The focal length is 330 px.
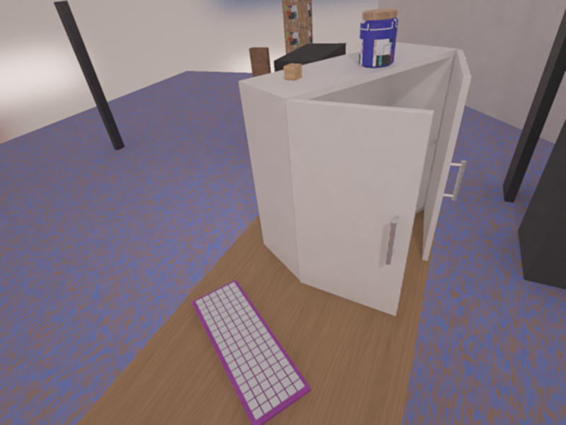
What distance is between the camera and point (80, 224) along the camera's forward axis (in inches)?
96.79

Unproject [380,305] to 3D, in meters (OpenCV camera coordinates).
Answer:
(0.236, 0.225, 0.795)

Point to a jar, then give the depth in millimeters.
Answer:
(378, 37), 709 millimeters

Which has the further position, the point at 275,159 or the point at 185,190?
the point at 185,190

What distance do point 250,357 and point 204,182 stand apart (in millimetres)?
2256

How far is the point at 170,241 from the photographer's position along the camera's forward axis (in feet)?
7.21

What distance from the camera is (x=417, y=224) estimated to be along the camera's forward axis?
1062 mm

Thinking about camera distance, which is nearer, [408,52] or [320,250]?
[320,250]

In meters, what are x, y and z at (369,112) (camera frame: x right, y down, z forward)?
(0.145, -0.166, 0.548)

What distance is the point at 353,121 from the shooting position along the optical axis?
1.871ft

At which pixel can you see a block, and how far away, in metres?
(293, 71), 0.711 metres

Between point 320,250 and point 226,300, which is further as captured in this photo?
point 226,300

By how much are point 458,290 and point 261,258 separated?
3.973ft

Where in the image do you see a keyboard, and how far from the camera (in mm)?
[250,353], 726 mm

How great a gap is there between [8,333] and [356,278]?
1897 millimetres

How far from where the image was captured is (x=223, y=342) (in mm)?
755

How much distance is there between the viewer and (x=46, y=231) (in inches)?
95.32

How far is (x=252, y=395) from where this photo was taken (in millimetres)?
653

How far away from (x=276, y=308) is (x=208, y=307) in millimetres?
177

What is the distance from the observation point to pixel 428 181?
1.06 meters
